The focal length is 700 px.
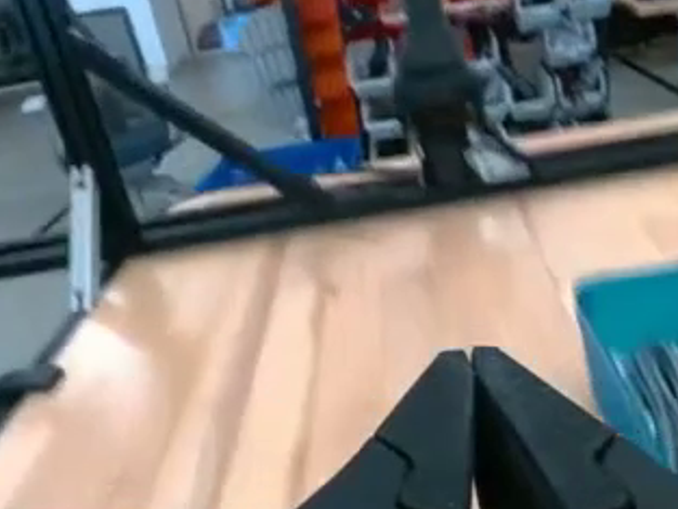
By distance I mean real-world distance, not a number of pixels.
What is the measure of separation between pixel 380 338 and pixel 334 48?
7.691ft

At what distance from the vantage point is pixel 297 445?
17.30 inches

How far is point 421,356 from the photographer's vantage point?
499 millimetres

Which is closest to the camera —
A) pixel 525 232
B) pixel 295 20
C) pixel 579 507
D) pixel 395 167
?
pixel 579 507

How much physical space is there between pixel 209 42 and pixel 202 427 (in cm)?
479.5

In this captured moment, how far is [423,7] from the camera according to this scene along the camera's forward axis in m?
0.688

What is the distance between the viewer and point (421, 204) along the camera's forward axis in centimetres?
74.8

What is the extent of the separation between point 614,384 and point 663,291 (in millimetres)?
89

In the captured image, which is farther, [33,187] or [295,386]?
[33,187]

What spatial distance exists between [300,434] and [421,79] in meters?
0.390

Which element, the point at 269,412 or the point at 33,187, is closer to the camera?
the point at 269,412

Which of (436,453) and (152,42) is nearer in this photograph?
(436,453)

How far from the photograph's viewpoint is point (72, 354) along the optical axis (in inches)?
24.22

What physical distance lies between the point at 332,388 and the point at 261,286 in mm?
191

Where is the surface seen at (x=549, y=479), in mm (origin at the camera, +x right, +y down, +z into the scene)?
(20, 21, 65)

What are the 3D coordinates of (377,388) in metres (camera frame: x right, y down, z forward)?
(0.027, 0.091, 0.475)

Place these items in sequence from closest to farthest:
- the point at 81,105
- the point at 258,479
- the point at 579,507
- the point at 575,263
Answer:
1. the point at 579,507
2. the point at 258,479
3. the point at 575,263
4. the point at 81,105

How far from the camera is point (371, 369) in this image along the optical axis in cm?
49.9

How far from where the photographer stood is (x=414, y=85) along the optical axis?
69.4 centimetres

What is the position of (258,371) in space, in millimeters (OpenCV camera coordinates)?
(-58, 86, 527)

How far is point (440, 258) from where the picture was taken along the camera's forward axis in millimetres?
634

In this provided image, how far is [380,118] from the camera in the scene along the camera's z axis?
7.557 feet

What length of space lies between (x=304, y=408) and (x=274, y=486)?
7.0 centimetres
